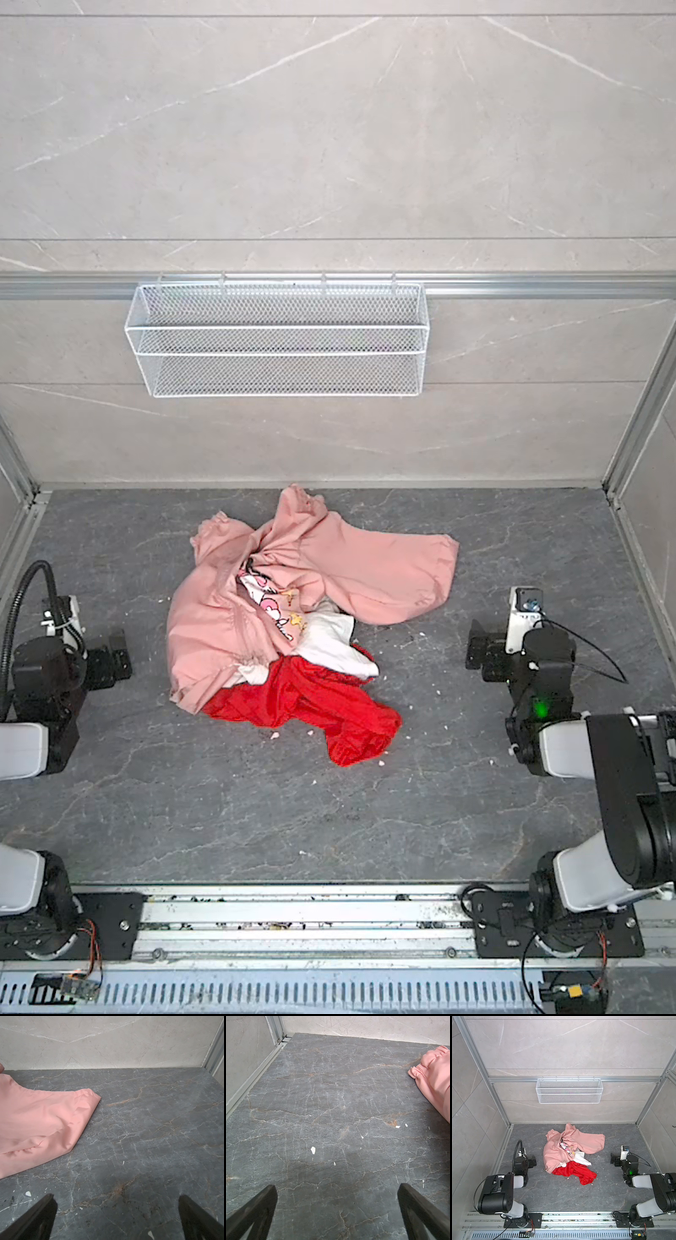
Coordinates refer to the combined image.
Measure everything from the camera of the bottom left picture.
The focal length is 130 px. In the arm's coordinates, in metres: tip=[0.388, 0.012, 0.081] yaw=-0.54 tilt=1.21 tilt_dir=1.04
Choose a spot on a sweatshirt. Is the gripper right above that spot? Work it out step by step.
Sweatshirt: pixel (13, 1125)
Where the gripper would land: (116, 1218)
Offset right in the picture ≈ -0.187 m
Offset up in the picture ≈ 0.133 m
Picture right, in the arm's axes = (cos(yaw), sin(yaw)) = (cos(-0.54), sin(-0.54)) = (0.858, -0.514)
Picture up, in the arm's axes = (-sin(yaw), cos(yaw)) = (0.514, 0.858)
Move = offset right × picture right + offset up × picture up = -0.187 × (0.858, -0.514) + 0.133 × (0.514, 0.858) = (-0.092, 0.210) m
Target = tip + move = (0.388, 0.012) + (-0.092, 0.210) = (0.296, 0.222) m
Length of the move = √((-0.092)² + 0.210²) = 0.229 m
Lined up (within 0.02 m)? 0.229 ≥ 0.02, so no
